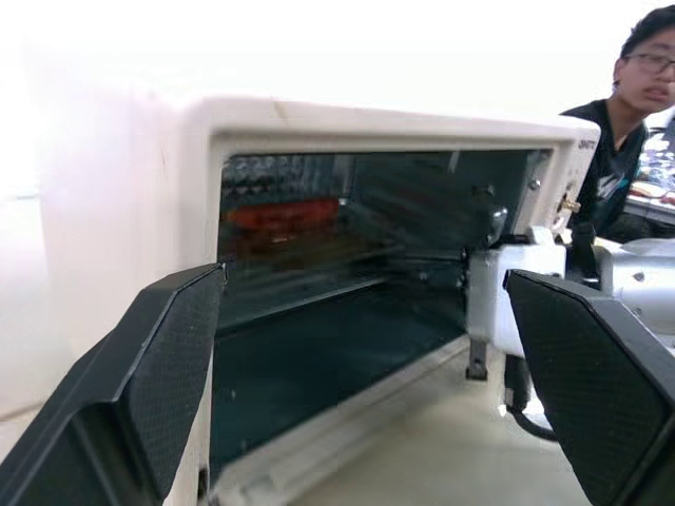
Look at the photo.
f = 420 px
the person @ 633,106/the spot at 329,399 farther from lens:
the person @ 633,106
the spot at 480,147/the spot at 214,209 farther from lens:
the spot at 480,147
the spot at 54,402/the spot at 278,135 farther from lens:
the spot at 278,135
